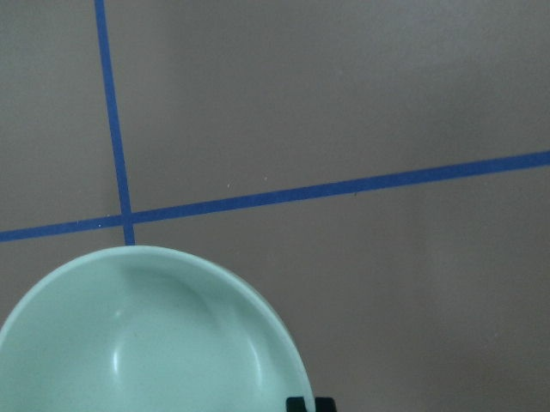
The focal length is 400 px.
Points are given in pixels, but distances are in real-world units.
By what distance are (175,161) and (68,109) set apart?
122 millimetres

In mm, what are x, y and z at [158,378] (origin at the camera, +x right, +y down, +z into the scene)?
(-58, 86, 196)

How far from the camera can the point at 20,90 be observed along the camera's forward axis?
38.2 cm

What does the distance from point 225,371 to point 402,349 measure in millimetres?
156

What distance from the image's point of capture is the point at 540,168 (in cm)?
27.0

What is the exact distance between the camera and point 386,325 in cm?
29.5

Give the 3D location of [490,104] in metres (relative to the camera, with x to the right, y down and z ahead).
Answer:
(0.151, -0.071, 0.278)

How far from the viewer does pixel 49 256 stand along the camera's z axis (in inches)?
14.63

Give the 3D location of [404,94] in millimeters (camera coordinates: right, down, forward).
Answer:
(95, -81, 292)

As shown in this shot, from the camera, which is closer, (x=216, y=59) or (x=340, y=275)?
(x=340, y=275)

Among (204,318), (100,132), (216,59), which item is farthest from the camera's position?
(100,132)

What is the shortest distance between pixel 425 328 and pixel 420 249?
58 millimetres

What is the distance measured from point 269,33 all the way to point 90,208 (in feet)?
0.72

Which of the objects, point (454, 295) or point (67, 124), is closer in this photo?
point (454, 295)

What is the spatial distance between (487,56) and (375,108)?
83mm

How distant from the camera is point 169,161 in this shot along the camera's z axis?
0.34 m

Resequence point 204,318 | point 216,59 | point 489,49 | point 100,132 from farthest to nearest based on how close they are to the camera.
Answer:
point 100,132 > point 216,59 > point 489,49 > point 204,318

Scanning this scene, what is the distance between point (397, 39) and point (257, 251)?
194 mm

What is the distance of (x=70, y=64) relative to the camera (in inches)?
14.41

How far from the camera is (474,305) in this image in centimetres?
28.1

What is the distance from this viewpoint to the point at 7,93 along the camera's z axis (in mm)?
386

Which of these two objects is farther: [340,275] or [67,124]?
[67,124]

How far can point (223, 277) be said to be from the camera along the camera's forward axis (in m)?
0.19
